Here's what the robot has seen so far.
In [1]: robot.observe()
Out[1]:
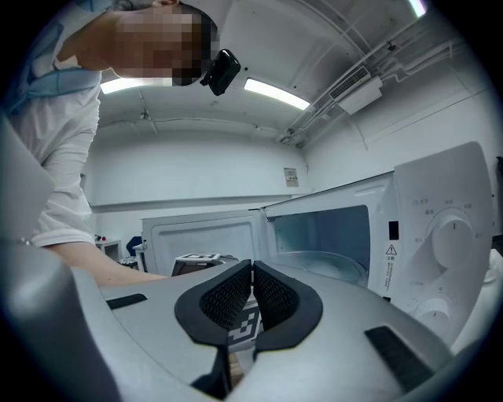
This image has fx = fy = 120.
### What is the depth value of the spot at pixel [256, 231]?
about 14.1 inches

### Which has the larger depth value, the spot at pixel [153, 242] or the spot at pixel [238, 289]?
the spot at pixel [153, 242]

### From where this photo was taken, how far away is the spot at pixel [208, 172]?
about 89.3 inches

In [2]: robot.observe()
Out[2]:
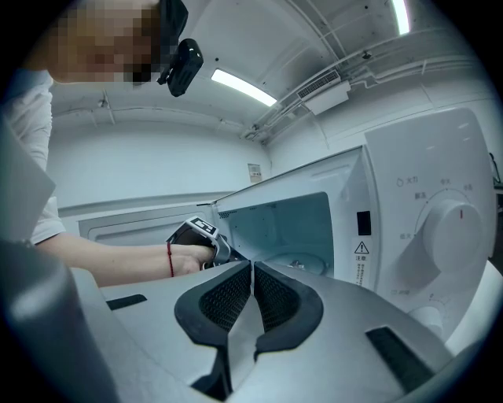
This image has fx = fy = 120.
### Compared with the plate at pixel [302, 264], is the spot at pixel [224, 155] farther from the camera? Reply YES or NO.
YES

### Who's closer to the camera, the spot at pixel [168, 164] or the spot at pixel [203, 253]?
the spot at pixel [203, 253]

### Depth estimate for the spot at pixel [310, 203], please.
about 15.1 inches

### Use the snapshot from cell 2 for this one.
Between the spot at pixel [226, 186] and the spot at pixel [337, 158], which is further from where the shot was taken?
the spot at pixel [226, 186]

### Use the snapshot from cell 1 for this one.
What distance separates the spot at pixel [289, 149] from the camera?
about 125.7 inches

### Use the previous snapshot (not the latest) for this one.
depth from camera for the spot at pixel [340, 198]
about 5.9 inches

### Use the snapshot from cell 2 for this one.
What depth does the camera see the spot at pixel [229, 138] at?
about 108.6 inches

